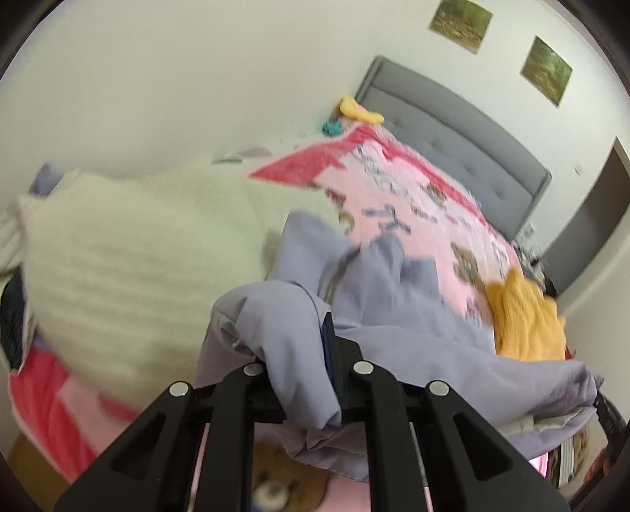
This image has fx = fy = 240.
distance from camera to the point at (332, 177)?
77.4 centimeters
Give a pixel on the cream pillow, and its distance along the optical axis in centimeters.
(137, 268), 21.8 centimeters
